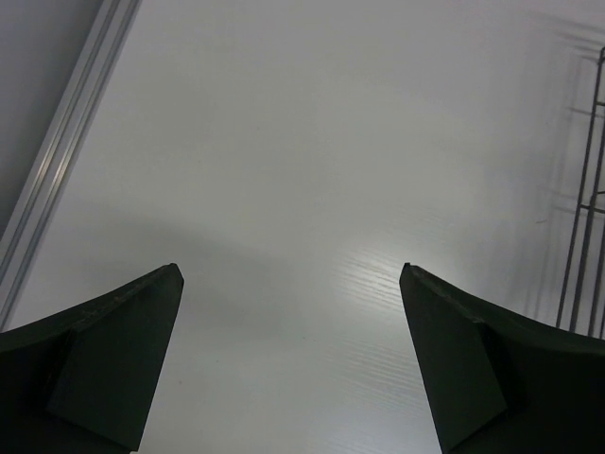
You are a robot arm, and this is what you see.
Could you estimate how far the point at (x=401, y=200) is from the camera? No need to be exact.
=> 14 inches
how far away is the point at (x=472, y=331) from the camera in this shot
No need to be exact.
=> 4 inches
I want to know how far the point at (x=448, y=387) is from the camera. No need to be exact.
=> 4 inches
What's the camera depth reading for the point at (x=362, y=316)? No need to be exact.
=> 14 inches
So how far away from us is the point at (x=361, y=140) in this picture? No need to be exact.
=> 15 inches
